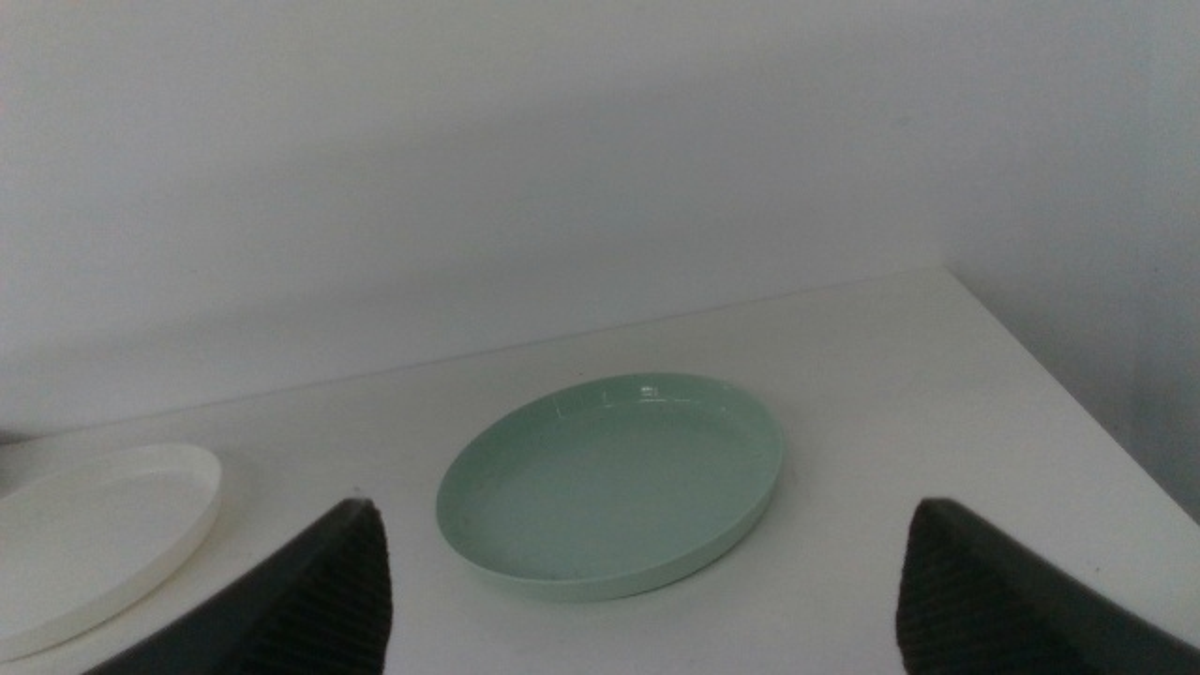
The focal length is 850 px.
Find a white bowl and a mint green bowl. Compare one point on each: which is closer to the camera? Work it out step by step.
White bowl: pixel (104, 535), depth ≈ 52.5 cm
Mint green bowl: pixel (614, 482), depth ≈ 45.6 cm
Comparison: 45.6 < 52.5
Closer: mint green bowl
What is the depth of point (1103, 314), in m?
0.637
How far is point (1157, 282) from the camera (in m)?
0.603
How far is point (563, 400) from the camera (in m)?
0.524
